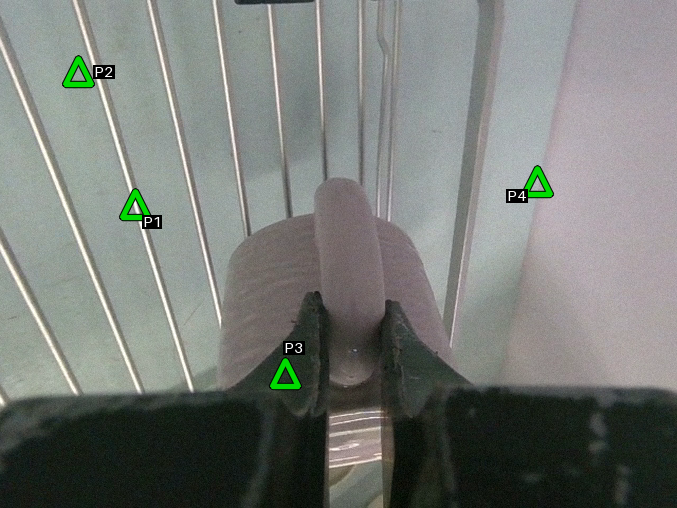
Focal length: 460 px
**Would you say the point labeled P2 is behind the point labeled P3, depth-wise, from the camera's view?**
Yep.

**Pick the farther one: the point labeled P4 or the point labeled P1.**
point labeled P4

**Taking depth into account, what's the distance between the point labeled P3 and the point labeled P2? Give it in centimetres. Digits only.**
18.3

